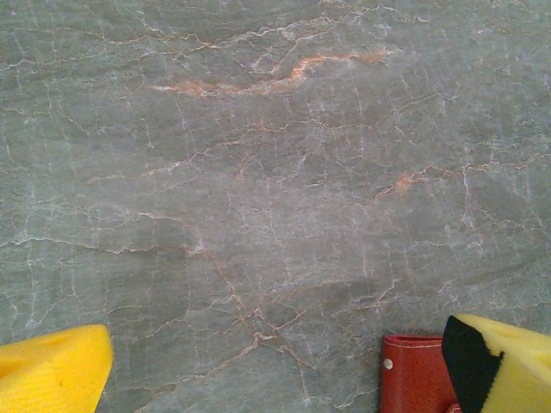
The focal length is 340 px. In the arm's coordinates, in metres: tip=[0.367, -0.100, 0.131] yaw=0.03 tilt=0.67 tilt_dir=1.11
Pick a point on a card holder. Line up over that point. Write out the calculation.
Card holder: at (417, 374)
Going straight down, the gripper lands at: (210, 288)
Offset right in the image ≈ 0.133 m
Offset up in the image ≈ -0.060 m
Image right, in the arm's axes = (cos(yaw), sin(yaw)) = (cos(0.03), sin(0.03)) = (1.000, 0.030)
Image up, in the arm's axes = (-sin(yaw), cos(yaw)) = (-0.030, 1.000)
Move = offset right · image right + offset up · image up = 0.133 · (1.000, 0.030) + (-0.060) · (-0.030, 1.000) = (0.135, -0.056) m
New position = tip + move = (0.367, -0.100) + (0.135, -0.056) = (0.502, -0.156) m
Distance to move = √(0.135² + (-0.056)²) = 0.146 m
Lined up before moving (within 0.02 m)? 0.146 ≥ 0.02, so no
